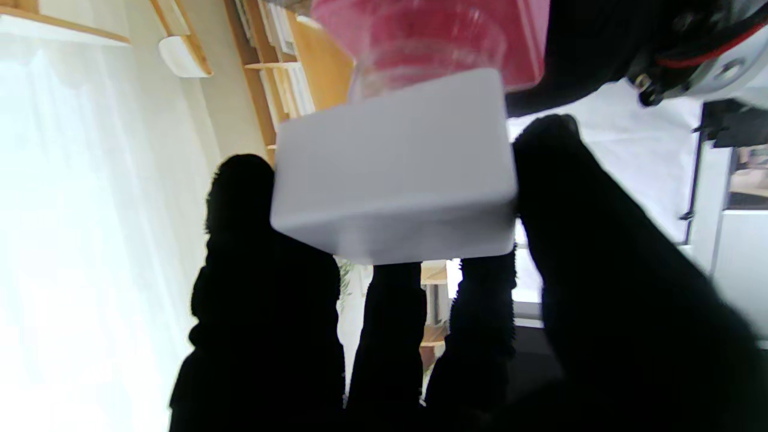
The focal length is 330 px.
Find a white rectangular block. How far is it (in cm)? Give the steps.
Pixel: (396, 179)
Edges: (275, 180), (512, 160)
Apparent size = √((512 − 275)² + (180 − 160)²) = 238 px
Actual size ≈ 5.8 cm
Depth = focal length × actual size ÷ apparent size = 330 × 5.8 ÷ 238 = 8.0 cm
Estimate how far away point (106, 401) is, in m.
0.269
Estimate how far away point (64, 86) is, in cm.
28.3
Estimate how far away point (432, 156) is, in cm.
7.4
